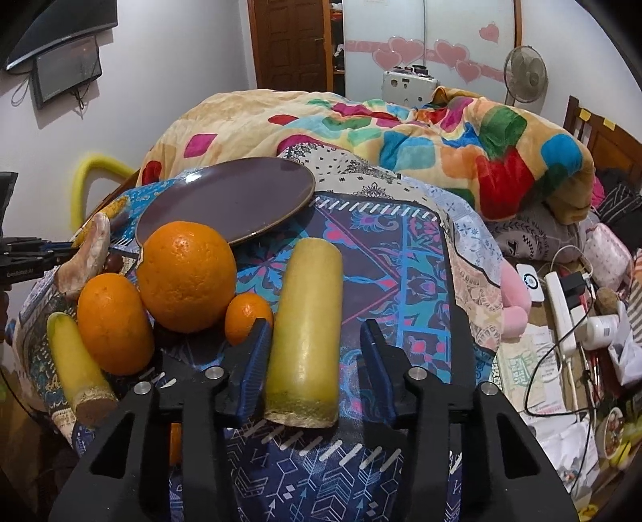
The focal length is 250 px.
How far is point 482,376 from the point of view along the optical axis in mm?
257

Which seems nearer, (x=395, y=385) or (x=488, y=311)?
(x=395, y=385)

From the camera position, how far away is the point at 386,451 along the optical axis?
0.301 ft

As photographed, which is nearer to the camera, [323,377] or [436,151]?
[323,377]

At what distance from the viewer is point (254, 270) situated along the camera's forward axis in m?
0.182

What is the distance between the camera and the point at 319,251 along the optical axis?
154 millimetres

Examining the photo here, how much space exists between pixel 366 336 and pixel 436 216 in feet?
0.562

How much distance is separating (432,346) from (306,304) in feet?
0.258

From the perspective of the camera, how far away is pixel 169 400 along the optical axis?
6.1 cm

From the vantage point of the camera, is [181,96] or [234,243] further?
[181,96]

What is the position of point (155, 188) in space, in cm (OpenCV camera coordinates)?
(-24.4, -12.1, 31.4)

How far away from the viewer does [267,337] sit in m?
0.103

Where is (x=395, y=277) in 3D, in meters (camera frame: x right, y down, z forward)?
(0.057, 0.008, 0.169)

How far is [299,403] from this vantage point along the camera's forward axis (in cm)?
9.0

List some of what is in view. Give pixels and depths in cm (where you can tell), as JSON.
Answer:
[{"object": "power strip", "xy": [562, 313]}, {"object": "small mandarin", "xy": [249, 313]}, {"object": "plate", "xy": [229, 201], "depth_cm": 24.9}]

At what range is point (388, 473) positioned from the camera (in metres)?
0.083

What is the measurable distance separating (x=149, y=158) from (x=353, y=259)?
756mm

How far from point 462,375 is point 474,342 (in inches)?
7.92
